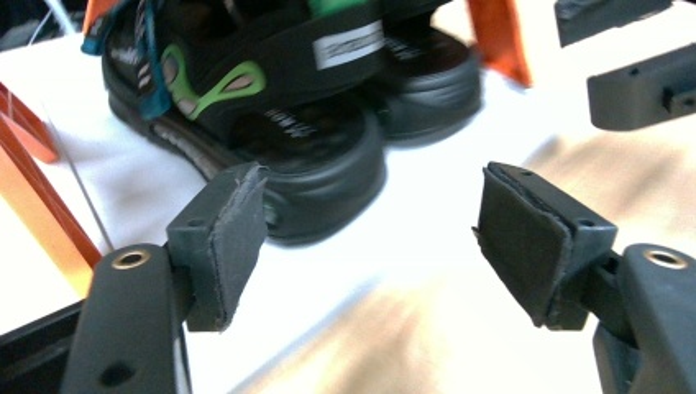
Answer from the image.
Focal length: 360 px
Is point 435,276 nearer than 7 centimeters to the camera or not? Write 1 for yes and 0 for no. 0
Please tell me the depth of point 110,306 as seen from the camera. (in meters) 0.057 meters
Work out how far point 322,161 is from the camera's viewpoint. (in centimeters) 13.7 centimeters
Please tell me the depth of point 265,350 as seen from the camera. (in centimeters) 12.1 centimeters
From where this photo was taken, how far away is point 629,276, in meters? 0.061 meters
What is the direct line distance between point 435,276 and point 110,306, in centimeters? 12.0 centimeters
